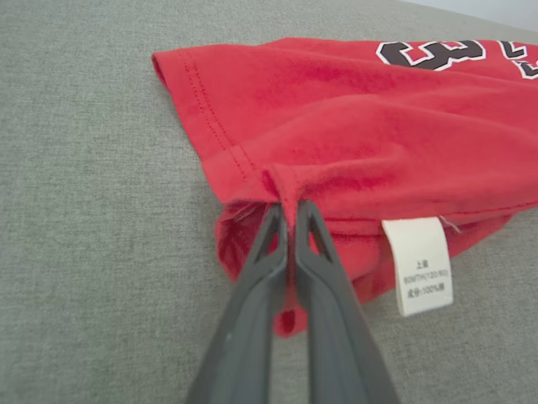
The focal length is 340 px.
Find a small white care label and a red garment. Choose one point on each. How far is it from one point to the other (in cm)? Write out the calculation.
Small white care label: pixel (416, 235), depth: about 12.1 cm
Red garment: pixel (469, 132), depth: about 16.8 cm
Offset across the image: about 6.2 cm
Depth offset = 16.8 - 12.1 = 4.7 cm
Straight-line distance = sqrt(offset across the image^2 + depth offset^2) = sqrt(6.2^2 + 4.7^2) = 7.8 cm
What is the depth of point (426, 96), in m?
0.191
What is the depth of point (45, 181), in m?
0.137
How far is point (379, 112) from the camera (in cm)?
15.8
